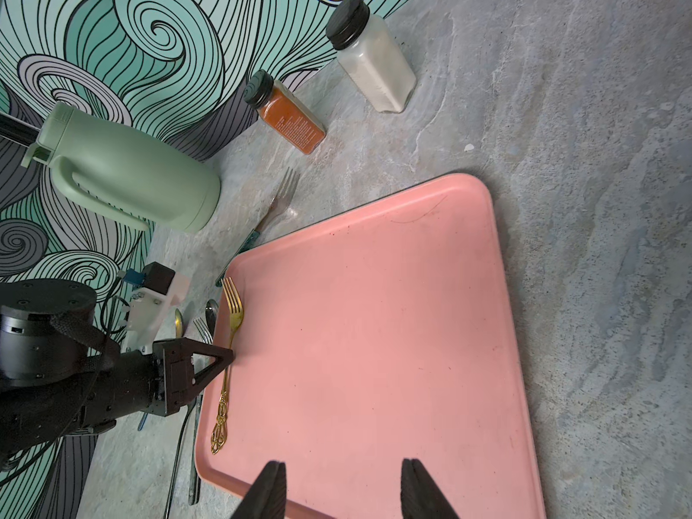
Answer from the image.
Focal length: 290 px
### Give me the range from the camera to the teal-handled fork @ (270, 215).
Depth: 415mm.

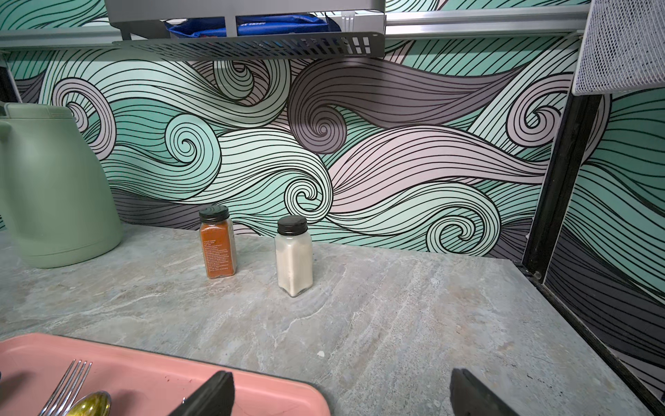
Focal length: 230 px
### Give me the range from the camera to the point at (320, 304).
Depth: 335mm.

